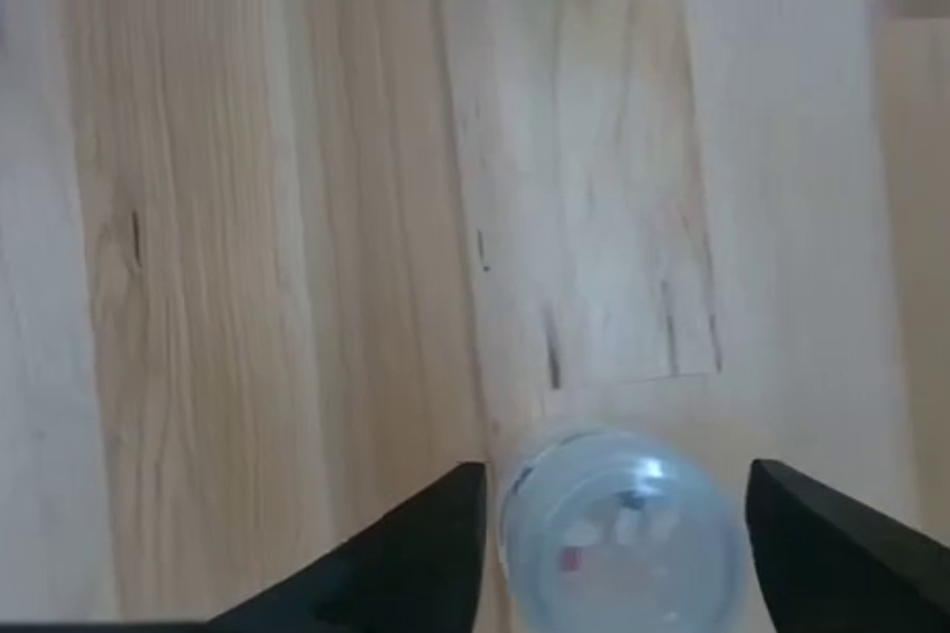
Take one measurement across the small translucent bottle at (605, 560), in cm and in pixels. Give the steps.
True size ~ 3.1 cm
Edge pixels: (510, 585), (739, 527)
Apparent size = sqrt((739 - 510)**2 + (585 - 527)**2) = 236 px
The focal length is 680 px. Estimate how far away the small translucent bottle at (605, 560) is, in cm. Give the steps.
Distance = focal length * true size / apparent size = 680 * 3.1 / 236 = 8.9 cm
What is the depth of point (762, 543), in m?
0.100
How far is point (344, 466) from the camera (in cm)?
14.1
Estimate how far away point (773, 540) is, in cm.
9.5
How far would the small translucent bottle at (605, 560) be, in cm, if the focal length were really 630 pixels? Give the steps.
Distance = focal length * true size / apparent size = 630 * 3.1 / 236 = 8.3 cm
